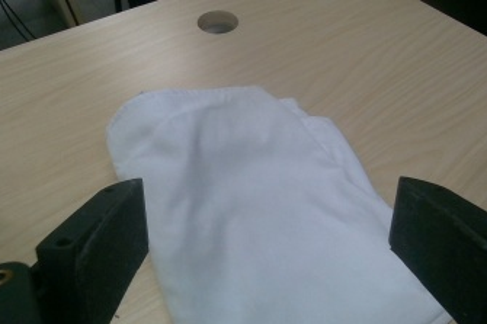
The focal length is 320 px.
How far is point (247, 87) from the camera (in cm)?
26.5
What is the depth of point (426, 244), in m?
0.081
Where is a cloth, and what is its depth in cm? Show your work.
Location: (258, 189)
Endpoints: (156, 267), (371, 186)
Apparent size = √((371 − 156)² + (267 − 186)²) = 230 px
Actual size ≈ 16.4 cm
Depth = focal length × actual size / apparent size = 320 × 16.4 / 230 = 22.8 cm
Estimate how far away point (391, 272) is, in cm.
19.5
